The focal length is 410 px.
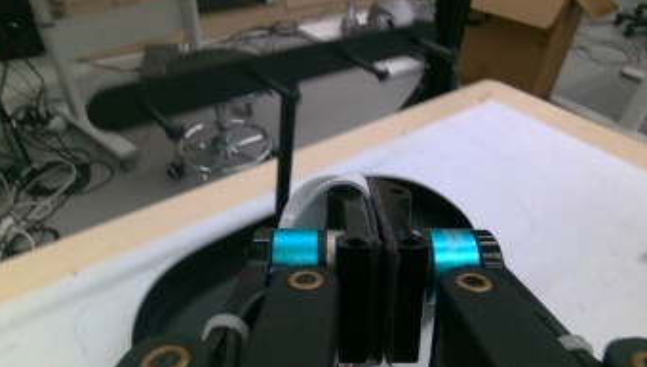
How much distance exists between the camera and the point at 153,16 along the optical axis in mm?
1747

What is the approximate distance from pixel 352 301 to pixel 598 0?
7.264 feet

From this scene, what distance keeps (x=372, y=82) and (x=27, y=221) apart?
5.460ft

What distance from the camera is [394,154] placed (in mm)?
509

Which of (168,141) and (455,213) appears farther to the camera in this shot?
(168,141)

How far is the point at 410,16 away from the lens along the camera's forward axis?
2.394 metres

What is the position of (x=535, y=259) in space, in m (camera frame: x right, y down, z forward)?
(0.198, 0.071, 0.381)

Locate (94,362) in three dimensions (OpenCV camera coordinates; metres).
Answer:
(-0.162, 0.127, 0.287)

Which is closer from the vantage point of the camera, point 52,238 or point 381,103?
point 52,238

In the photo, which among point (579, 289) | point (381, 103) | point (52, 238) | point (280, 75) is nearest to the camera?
point (280, 75)

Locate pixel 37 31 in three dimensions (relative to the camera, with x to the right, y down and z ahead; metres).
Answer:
(-1.555, -0.826, 2.260)

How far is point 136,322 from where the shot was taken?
0.281 m

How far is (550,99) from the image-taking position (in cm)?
211.0

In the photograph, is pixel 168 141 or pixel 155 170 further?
pixel 168 141

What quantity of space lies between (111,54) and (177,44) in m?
0.368

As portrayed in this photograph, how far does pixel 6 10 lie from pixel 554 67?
276.2 cm

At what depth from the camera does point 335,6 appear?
3152 mm

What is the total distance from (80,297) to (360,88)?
6.537 ft

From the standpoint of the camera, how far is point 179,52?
2.339 m

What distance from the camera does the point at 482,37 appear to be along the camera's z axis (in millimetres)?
2028

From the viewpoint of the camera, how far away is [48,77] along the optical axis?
2113mm

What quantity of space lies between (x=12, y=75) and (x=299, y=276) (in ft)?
8.877

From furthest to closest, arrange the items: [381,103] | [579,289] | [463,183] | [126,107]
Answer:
[381,103], [463,183], [579,289], [126,107]
